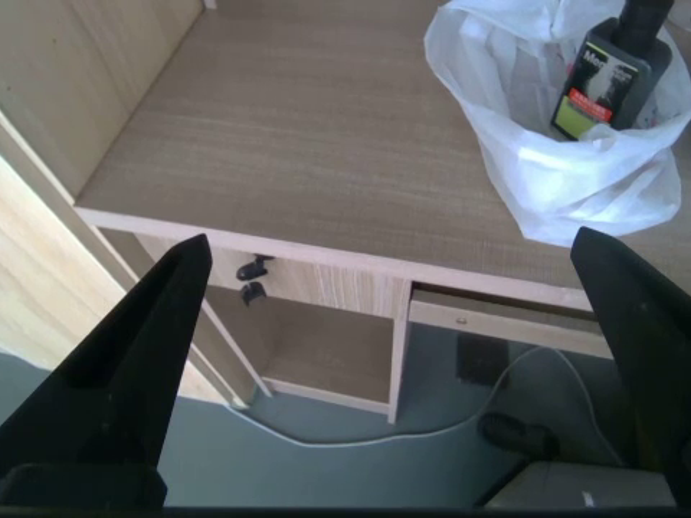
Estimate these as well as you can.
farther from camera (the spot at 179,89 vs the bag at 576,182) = the spot at 179,89
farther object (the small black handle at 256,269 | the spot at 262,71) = the spot at 262,71
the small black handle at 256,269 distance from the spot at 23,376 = 0.975 meters
